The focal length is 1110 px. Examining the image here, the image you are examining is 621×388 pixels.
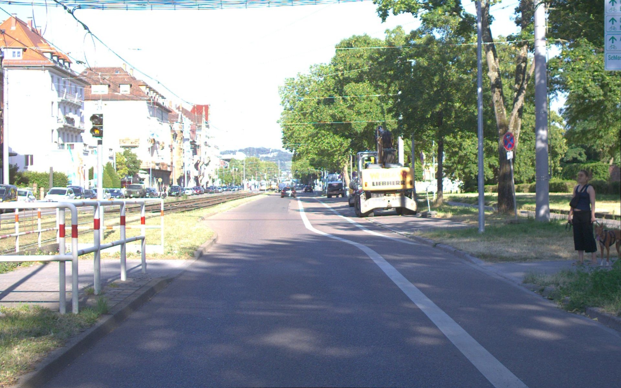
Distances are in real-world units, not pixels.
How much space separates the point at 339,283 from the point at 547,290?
122 inches

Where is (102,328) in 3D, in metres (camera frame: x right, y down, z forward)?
(-1.94, 1.29, 10.41)

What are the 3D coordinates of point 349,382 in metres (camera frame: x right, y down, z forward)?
(0.32, 1.48, 8.53)

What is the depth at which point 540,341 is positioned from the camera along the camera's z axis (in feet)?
35.8

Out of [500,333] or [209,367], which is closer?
[209,367]

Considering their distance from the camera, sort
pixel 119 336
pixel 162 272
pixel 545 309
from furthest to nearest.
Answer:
1. pixel 162 272
2. pixel 545 309
3. pixel 119 336

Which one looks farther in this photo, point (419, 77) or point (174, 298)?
point (419, 77)

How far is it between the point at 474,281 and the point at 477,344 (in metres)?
6.85

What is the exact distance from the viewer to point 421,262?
70.1 feet

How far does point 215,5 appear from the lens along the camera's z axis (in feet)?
109

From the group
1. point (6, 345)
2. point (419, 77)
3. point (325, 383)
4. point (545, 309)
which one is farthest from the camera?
point (419, 77)

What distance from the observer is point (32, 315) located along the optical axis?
11333 mm

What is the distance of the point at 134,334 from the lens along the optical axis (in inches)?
428

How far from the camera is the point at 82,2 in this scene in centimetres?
3294

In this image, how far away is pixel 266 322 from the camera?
12.1m

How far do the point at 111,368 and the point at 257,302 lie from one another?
4930mm

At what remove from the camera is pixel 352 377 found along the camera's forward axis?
8.84m

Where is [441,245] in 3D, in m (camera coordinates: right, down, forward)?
(3.30, 1.37, 27.58)

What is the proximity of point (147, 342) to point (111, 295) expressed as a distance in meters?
2.68

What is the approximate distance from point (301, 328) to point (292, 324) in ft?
1.22

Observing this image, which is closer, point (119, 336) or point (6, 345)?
point (6, 345)

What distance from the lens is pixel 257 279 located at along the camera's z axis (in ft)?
56.8

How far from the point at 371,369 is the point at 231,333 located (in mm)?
2465
